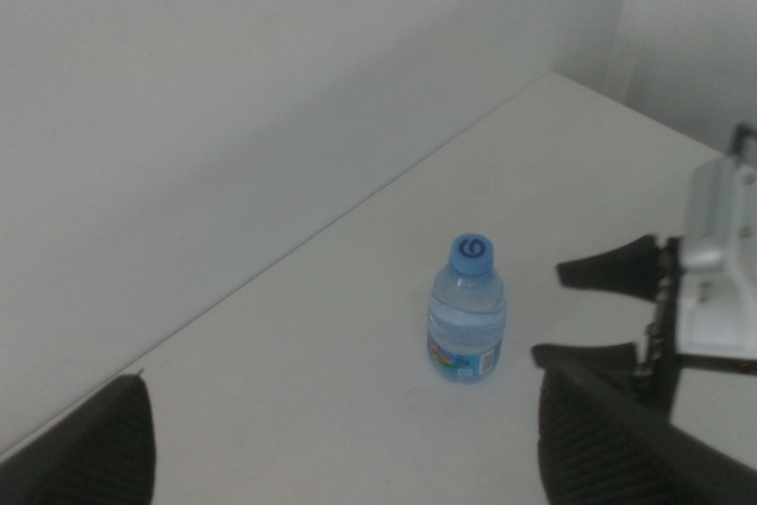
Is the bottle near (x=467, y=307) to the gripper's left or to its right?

right

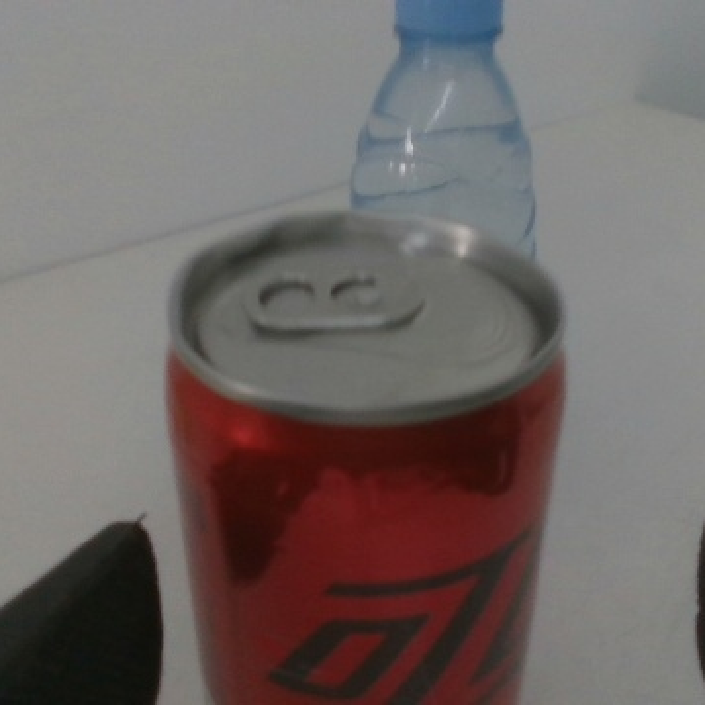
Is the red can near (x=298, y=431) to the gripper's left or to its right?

left

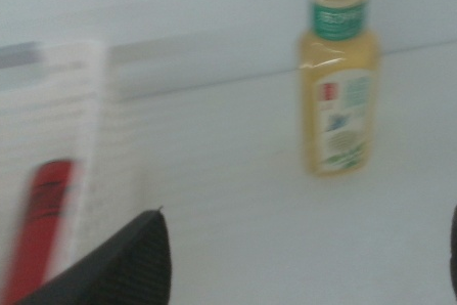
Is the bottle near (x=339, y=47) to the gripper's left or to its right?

right

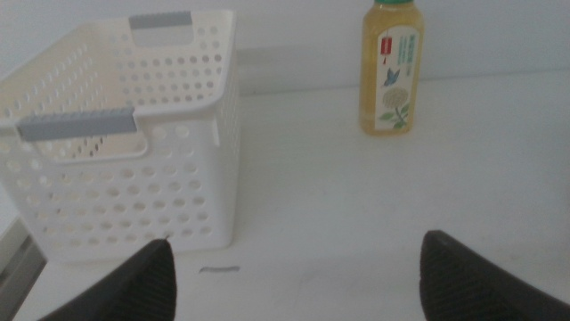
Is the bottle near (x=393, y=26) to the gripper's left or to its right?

right

